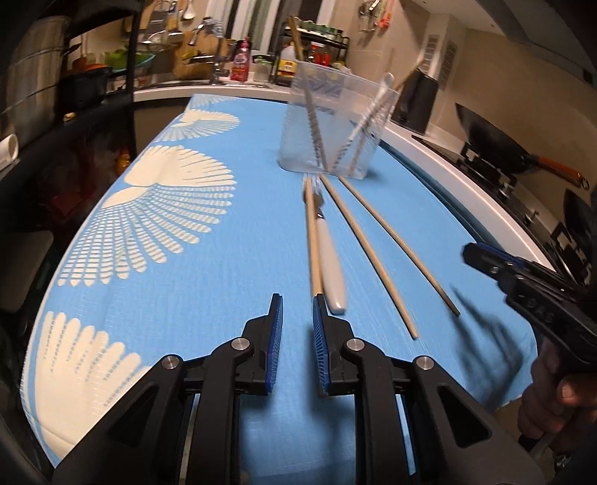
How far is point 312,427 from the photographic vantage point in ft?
0.30

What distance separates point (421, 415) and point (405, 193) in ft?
1.18

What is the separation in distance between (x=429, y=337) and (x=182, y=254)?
0.21 meters

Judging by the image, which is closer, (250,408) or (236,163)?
(250,408)

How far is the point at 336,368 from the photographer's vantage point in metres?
0.07

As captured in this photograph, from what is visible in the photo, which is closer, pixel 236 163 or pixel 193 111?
pixel 236 163

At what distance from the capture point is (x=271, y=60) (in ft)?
3.42

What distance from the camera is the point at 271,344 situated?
0.259ft

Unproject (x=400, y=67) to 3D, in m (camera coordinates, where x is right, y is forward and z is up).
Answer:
(0.502, 0.808, 0.872)

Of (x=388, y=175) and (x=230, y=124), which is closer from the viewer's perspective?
(x=388, y=175)

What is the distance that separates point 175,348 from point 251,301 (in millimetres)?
61

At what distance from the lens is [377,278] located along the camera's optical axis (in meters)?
0.19

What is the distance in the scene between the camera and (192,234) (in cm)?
18.4

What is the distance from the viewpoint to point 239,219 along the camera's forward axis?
21.2cm

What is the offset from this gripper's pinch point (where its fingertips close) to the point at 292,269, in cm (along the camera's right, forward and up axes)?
(-0.5, 4.8, 1.4)

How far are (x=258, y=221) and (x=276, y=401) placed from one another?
15.8 cm

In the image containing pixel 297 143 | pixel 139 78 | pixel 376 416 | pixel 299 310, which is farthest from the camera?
pixel 139 78

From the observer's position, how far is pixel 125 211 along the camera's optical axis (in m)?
0.18

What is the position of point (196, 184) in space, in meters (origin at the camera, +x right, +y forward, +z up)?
(-0.119, 0.241, 0.068)

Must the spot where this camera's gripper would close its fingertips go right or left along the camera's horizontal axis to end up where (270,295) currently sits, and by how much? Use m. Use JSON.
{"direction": "left", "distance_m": 0.020}

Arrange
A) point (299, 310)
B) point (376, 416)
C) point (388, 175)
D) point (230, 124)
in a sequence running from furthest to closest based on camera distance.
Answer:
1. point (230, 124)
2. point (388, 175)
3. point (299, 310)
4. point (376, 416)

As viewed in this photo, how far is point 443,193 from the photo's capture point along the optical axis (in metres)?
0.39

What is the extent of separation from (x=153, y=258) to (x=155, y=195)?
9.2 cm

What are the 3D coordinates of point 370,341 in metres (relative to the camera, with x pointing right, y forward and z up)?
(0.048, 0.140, -0.067)

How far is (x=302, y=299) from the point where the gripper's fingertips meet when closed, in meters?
0.03

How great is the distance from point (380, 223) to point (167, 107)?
85.9cm

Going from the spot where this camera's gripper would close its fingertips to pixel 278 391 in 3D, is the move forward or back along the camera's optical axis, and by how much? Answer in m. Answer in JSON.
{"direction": "back", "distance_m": 0.025}
